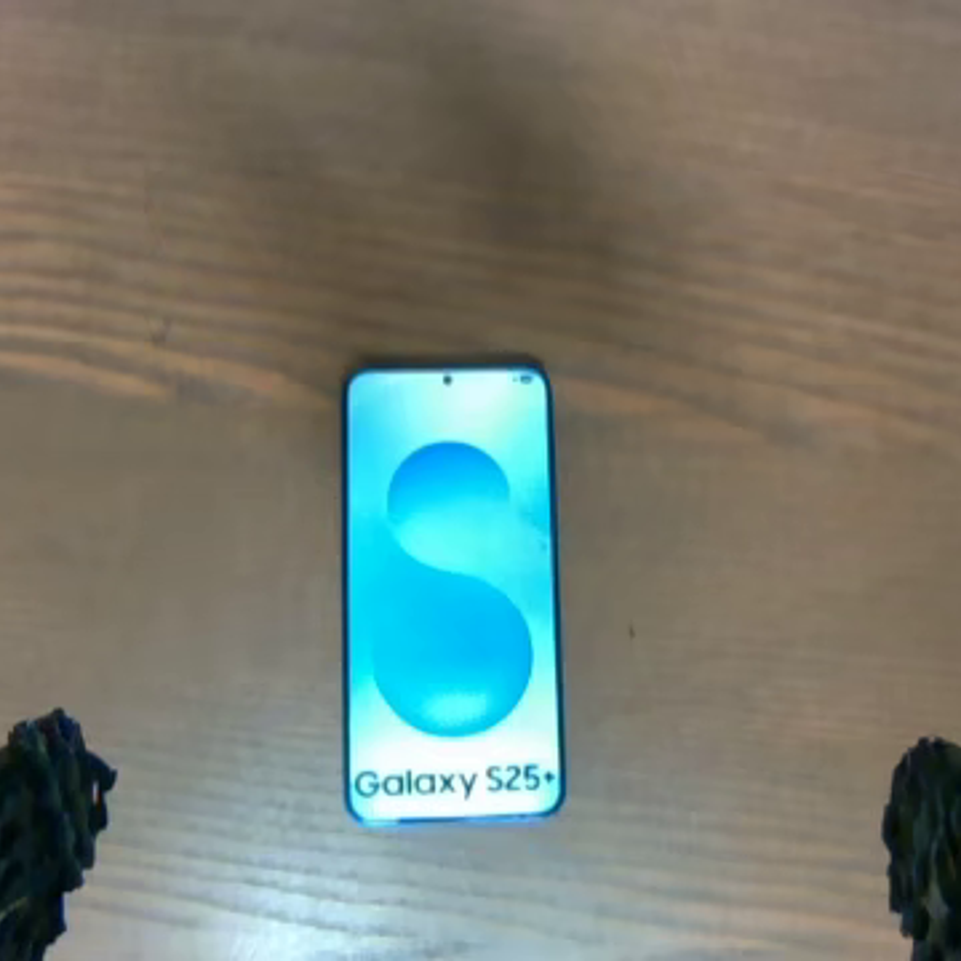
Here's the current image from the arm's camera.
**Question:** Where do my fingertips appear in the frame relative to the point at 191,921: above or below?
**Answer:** The fingertips appear above the point at 191,921 in the frame.

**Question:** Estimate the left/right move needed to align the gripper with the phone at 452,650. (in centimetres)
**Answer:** I'd say 1.4 cm left.

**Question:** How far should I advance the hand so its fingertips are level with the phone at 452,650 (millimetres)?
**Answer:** Looks like 173 mm.

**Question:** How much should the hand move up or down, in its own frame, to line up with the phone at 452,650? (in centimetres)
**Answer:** It's 11.2 cm down in the gripper's frame.

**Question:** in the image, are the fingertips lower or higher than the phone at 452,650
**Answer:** The fingertips are lower in the image.

